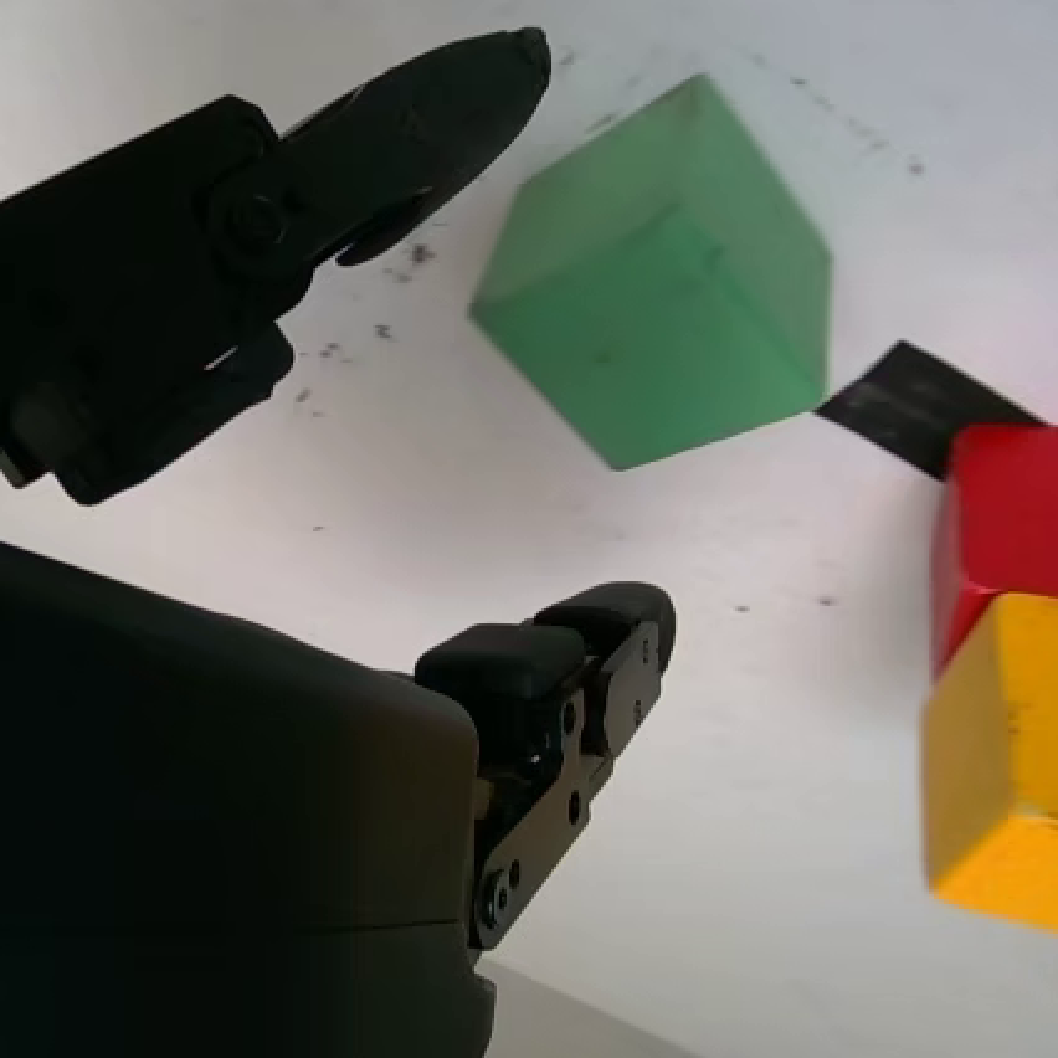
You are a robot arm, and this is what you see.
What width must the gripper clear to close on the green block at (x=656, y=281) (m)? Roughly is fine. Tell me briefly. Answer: Edge to edge, the green block at (x=656, y=281) spans 0.06 metres.
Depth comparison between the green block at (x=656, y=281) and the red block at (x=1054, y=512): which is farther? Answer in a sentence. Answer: Between the green block at (x=656, y=281) and the red block at (x=1054, y=512), the one lying at greater depth is the red block.
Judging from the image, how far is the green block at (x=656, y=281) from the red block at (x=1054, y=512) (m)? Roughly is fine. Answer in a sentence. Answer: As the crow flies, the green block at (x=656, y=281) to the red block at (x=1054, y=512) is 0.11 metres.
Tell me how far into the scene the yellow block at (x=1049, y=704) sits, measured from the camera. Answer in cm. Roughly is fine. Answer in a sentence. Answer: The camera sees the yellow block at (x=1049, y=704) at a depth of 17 centimetres.
